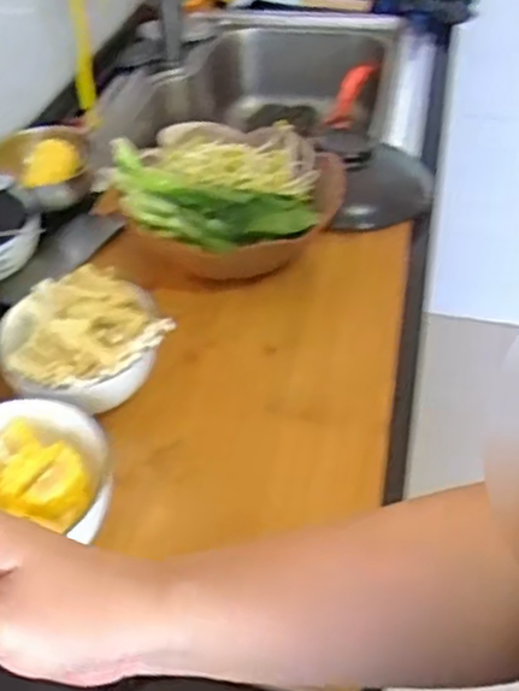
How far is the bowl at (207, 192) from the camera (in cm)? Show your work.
Endpoints: (99, 203), (339, 208)
Real size ≈ 27.2 cm
Apparent size = √((339 - 99)² + (208 - 203)²) = 240 px
Focal length ≈ 790 px
Distance from the camera = focal length × real size / apparent size = 790 × 27.2 / 240 = 89.5 cm
